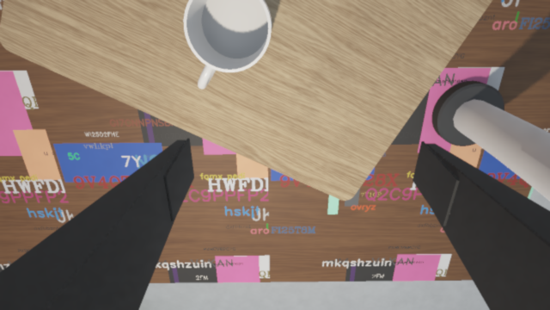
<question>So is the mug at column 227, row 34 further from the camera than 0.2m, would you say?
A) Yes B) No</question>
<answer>A) Yes</answer>
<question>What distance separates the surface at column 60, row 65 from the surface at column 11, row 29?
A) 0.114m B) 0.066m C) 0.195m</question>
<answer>B) 0.066m</answer>
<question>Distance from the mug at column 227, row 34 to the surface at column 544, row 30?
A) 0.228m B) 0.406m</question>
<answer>B) 0.406m</answer>
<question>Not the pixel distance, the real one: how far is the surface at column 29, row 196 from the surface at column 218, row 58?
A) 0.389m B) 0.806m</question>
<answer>A) 0.389m</answer>
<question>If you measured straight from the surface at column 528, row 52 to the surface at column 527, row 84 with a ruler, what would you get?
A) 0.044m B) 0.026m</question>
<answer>A) 0.044m</answer>
